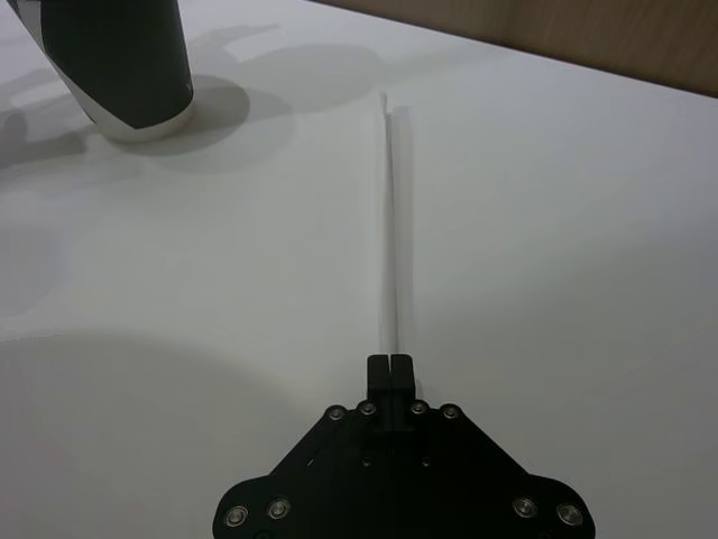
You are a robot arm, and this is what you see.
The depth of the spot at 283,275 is 213 millimeters.
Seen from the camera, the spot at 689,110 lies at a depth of 285 millimeters.
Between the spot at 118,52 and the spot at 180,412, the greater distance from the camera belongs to the spot at 118,52.
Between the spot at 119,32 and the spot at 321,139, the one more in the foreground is the spot at 119,32.
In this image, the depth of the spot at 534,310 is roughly 201 millimeters.
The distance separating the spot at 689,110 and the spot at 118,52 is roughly 341 millimeters.
